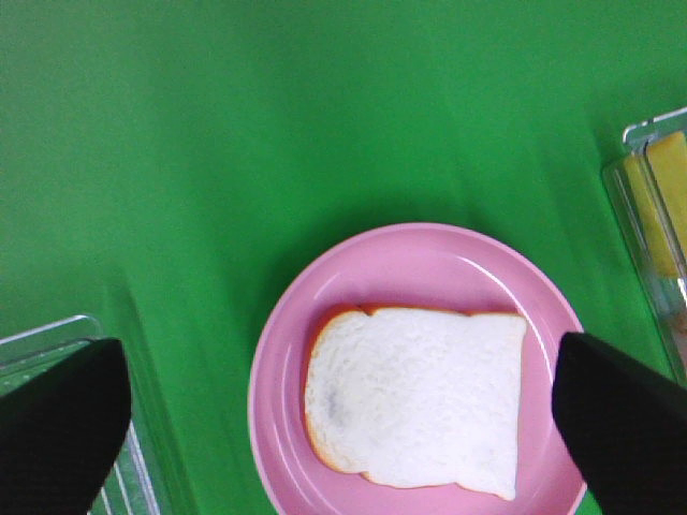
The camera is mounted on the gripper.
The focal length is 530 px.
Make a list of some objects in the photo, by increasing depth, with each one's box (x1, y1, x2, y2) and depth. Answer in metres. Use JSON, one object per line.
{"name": "yellow sponge", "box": [624, 132, 687, 277], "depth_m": 0.303}
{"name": "white bread slice", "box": [304, 307, 526, 500], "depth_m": 0.311}
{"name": "clear plastic container", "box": [0, 314, 195, 515], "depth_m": 0.314}
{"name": "clear plastic container", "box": [602, 107, 687, 386], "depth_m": 0.324}
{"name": "pink plate", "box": [248, 223, 586, 515], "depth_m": 0.338}

